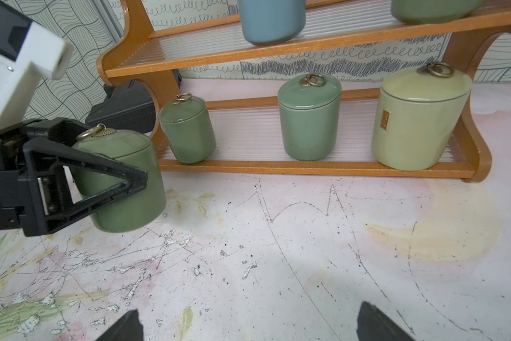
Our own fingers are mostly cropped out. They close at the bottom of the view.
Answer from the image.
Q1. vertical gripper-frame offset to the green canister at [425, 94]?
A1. Up 6.8 cm.

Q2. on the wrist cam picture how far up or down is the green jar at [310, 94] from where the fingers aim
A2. Up 6.4 cm.

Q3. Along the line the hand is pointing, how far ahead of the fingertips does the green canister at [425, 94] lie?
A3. 17.8 cm.

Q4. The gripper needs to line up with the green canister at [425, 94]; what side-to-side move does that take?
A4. Right 17.2 cm.

